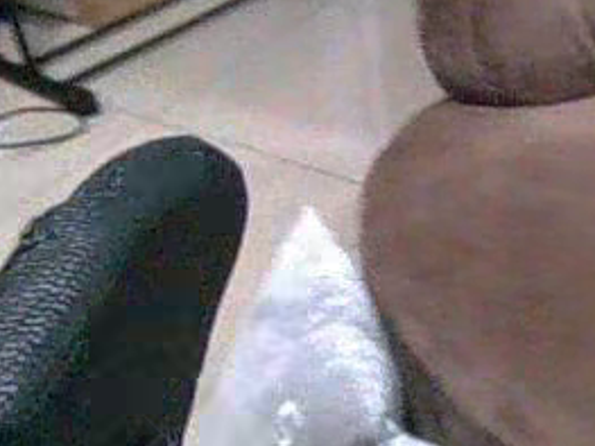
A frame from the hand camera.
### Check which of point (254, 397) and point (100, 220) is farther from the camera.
point (254, 397)

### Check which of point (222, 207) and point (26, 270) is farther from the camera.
point (222, 207)

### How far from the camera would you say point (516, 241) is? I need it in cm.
72.4cm

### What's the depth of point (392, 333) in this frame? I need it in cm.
74.9cm

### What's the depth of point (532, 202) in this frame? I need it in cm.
75.7cm

